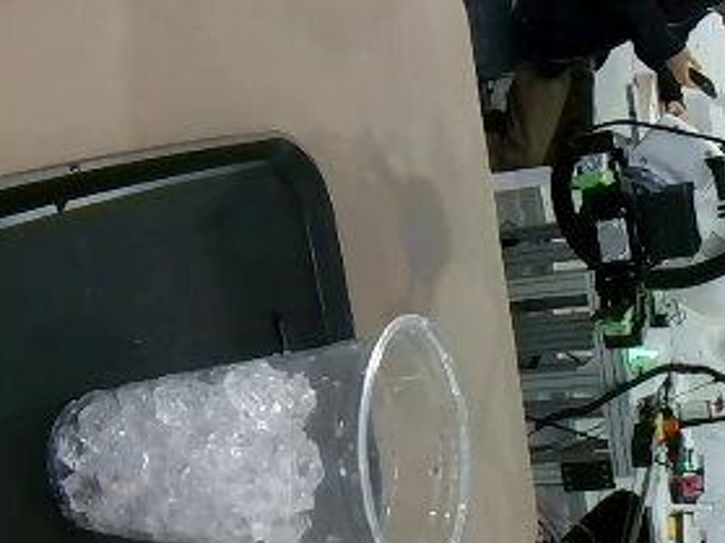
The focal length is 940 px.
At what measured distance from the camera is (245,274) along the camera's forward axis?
0.508m

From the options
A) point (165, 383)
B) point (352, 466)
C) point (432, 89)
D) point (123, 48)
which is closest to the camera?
point (352, 466)

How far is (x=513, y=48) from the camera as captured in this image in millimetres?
2358

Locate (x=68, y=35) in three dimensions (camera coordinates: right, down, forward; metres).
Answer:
(-0.130, -0.106, 0.393)

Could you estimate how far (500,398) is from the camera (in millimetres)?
924

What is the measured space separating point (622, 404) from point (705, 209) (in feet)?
6.198

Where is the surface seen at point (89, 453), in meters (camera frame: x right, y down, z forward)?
(-0.104, 0.064, 0.341)

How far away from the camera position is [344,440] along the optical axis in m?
0.280

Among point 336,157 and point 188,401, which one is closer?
point 188,401

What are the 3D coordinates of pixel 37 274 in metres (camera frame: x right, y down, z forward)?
(-0.131, -0.003, 0.365)

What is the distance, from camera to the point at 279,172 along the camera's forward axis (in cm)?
54.6

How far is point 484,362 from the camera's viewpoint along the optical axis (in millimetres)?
885

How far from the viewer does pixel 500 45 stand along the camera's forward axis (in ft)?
7.733

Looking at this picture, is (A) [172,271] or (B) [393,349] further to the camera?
(A) [172,271]

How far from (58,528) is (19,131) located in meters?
0.159

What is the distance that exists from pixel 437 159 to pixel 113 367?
18.52 inches

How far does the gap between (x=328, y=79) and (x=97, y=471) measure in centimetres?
36.4

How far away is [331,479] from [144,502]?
8.7cm

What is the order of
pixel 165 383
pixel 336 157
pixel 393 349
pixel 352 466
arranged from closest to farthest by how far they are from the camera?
pixel 352 466
pixel 393 349
pixel 165 383
pixel 336 157

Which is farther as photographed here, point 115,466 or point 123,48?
point 123,48

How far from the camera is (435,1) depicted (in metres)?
0.848

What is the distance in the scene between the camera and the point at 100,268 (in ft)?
1.318

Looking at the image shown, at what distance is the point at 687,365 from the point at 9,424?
8.017 feet
